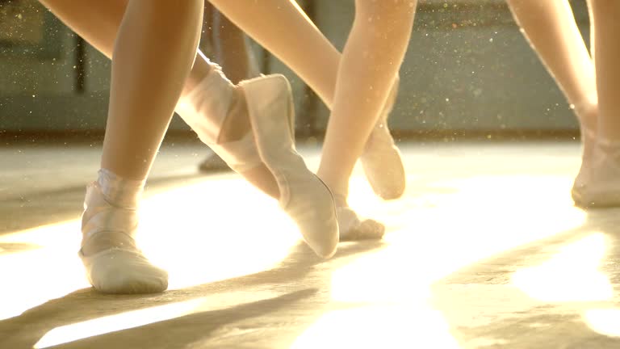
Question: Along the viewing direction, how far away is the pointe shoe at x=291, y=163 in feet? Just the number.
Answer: 6.1

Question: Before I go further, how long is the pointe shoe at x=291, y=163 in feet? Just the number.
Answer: 0.7

